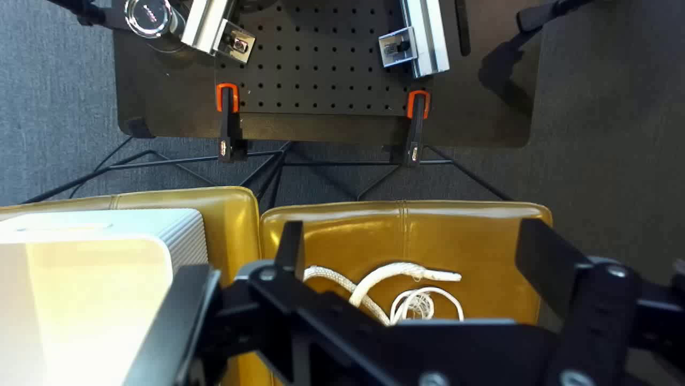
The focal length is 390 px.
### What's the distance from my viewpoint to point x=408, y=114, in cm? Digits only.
56.9

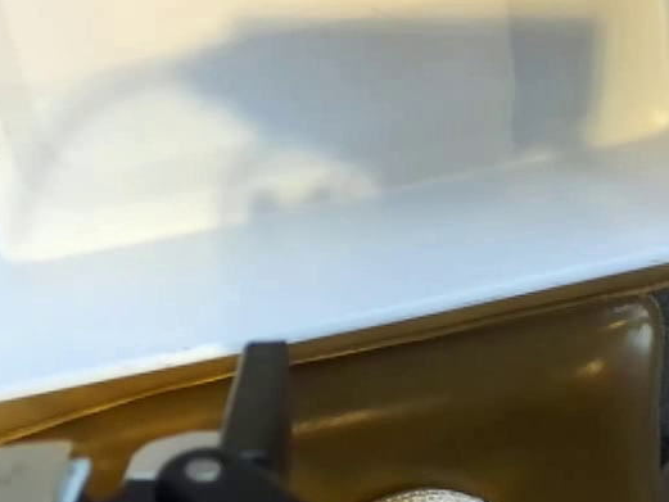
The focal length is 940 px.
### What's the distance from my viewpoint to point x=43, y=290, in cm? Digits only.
44.4

